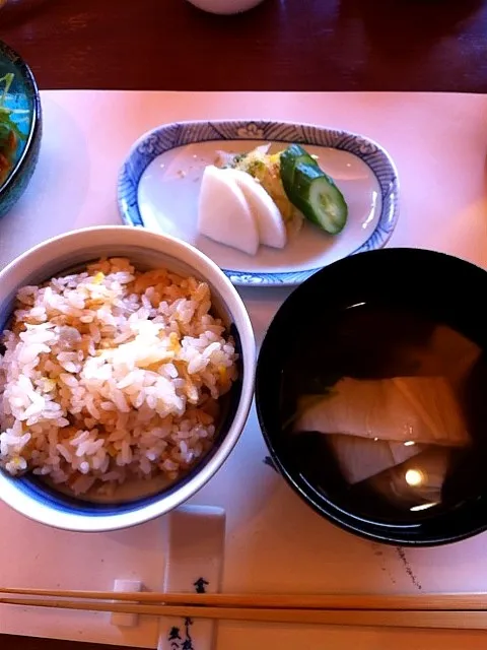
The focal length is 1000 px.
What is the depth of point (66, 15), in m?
0.634
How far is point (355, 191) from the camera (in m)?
0.571
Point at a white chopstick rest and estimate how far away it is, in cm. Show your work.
Pixel: (126, 616)
Edge pixels: (123, 627), (128, 580)
Apparent size = √((128 − 123)² + (627 − 580)²) = 47 px
True size ≈ 2.3 cm
Depth = focal length × true size ÷ apparent size = 1000 × 2.3 ÷ 47 = 48.9 cm
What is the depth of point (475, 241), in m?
0.556
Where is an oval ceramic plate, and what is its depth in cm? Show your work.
Pixel: (304, 253)
Edge pixels: (120, 178), (396, 208)
Apparent size = √((396 − 120)² + (208 − 178)²) = 278 px
True size ≈ 15.9 cm
Depth = focal length × true size ÷ apparent size = 1000 × 15.9 ÷ 278 = 57.2 cm
